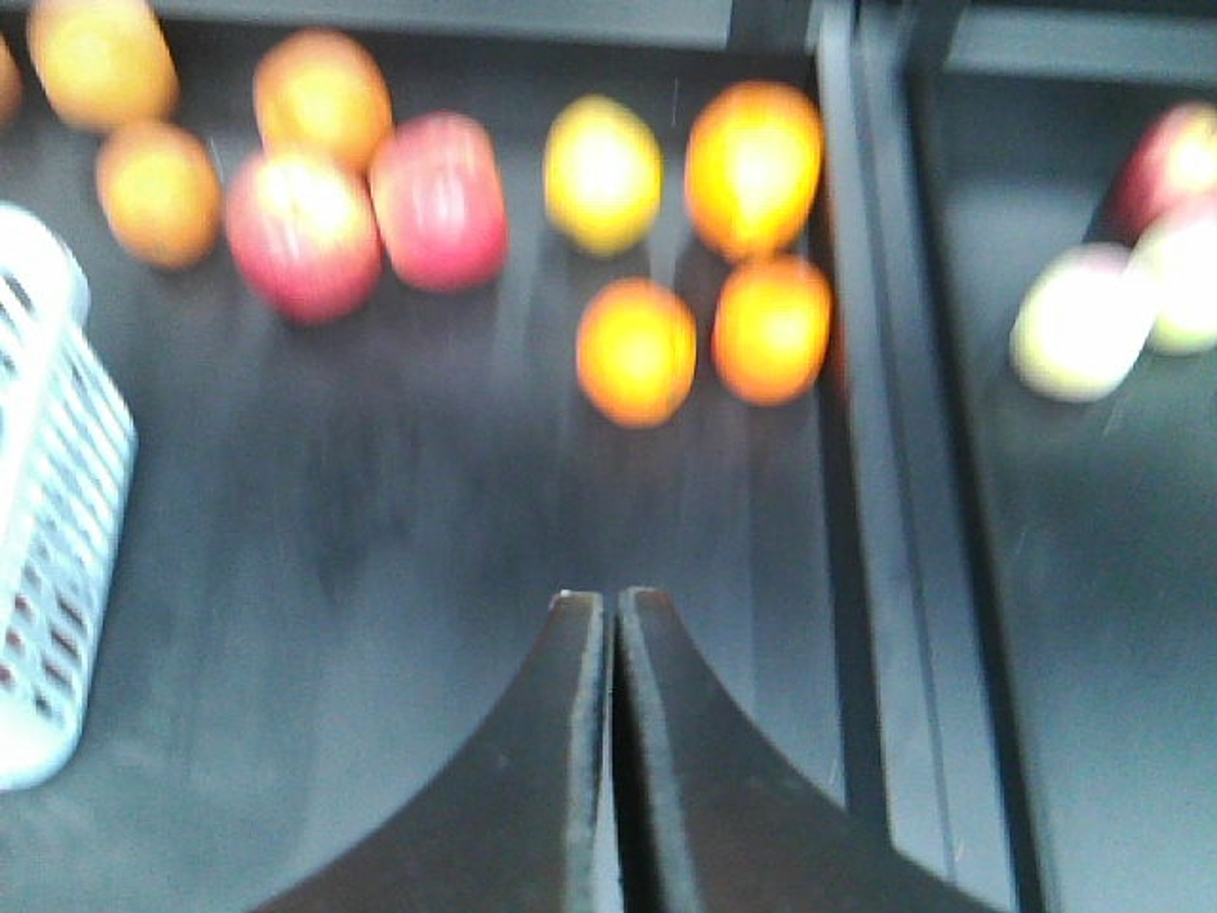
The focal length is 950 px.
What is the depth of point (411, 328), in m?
0.66
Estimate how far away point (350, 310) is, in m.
0.66
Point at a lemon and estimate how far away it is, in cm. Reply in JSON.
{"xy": [601, 153], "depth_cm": 64.1}
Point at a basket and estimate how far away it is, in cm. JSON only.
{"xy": [65, 419], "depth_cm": 49.0}
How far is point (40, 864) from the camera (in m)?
0.47
